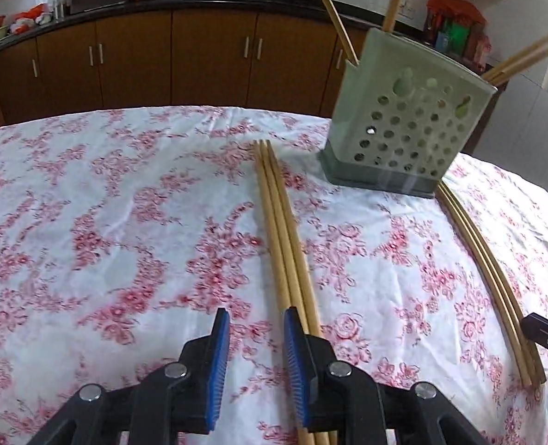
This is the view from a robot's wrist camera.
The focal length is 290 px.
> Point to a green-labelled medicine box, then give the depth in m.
green-labelled medicine box not found
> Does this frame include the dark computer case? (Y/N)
N
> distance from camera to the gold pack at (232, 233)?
no gold pack in view
